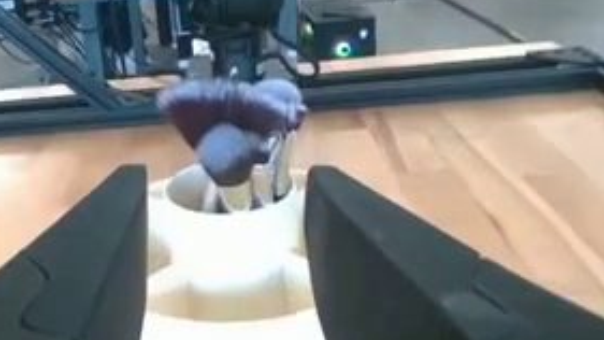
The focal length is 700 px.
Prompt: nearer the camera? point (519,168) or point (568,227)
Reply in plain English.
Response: It looks like point (568,227) is nearer.

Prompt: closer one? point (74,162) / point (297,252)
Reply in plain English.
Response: Closer: point (297,252)

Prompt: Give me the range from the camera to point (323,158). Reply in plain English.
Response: It's 63.8 cm away.

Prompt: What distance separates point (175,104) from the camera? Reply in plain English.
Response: About 28.1 cm from the camera.

